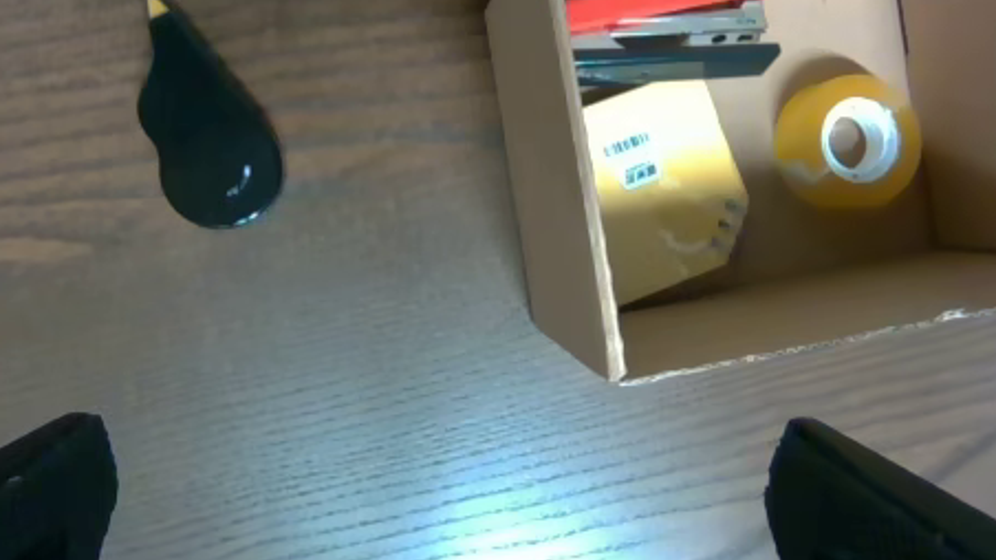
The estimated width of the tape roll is 59mm.
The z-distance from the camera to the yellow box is 290mm.
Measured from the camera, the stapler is 284mm away.
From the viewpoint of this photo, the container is 214mm away.
